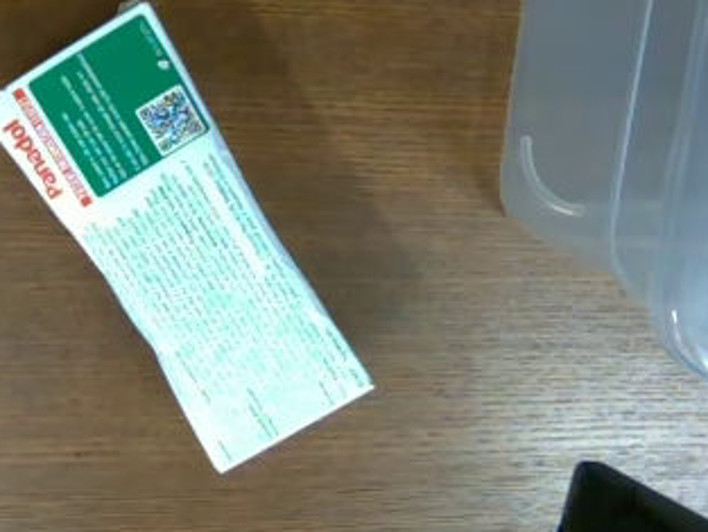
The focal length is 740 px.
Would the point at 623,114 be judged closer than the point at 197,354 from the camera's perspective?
No

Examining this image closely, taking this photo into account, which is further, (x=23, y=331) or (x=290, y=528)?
(x=290, y=528)

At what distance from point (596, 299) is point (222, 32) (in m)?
0.146

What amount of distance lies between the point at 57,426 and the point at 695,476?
0.716 feet

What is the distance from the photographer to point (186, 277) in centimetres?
18.9

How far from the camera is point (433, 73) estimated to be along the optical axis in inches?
8.80

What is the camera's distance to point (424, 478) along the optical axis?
257 mm

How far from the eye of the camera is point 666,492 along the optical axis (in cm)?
28.0

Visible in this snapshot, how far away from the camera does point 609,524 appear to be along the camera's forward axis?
0.093 meters

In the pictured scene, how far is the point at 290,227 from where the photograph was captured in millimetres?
224

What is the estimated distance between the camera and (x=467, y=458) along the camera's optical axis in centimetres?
25.9

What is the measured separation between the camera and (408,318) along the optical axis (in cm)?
24.1

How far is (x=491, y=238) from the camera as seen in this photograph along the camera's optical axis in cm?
24.1

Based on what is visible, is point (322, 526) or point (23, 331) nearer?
point (23, 331)

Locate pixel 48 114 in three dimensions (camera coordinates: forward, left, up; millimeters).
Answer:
(173, 76, 38)

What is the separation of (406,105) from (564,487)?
0.143 metres

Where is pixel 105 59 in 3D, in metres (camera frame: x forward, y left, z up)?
(0.174, 0.062, 0.051)

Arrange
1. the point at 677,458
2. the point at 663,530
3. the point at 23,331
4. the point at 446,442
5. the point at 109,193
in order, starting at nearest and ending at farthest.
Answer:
the point at 663,530 → the point at 109,193 → the point at 23,331 → the point at 446,442 → the point at 677,458

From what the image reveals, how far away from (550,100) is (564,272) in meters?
0.055

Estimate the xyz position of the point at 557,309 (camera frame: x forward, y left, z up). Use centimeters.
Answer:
(25.2, -6.3, -1.4)

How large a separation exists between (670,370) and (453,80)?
4.88 inches

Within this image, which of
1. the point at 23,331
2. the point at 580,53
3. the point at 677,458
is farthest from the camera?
the point at 677,458

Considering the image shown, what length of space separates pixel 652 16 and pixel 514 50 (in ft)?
0.140
